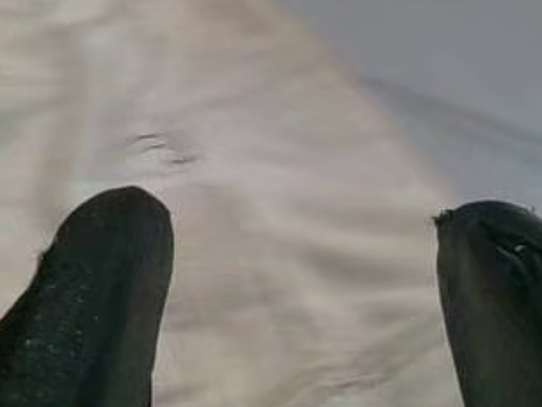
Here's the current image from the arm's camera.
camera-to-point 111,294 distance ... 2.8 in
camera depth of point 111,13 ... 16.8 in
point 450,228–point 461,105 distance ... 10.8 in
distance camera to point 450,228 ... 3.8 in
point 528,144 depth value ... 12.8 in
closest between point 461,105 and point 75,169 ... point 75,169
distance from camera to point 41,290 ... 2.8 in
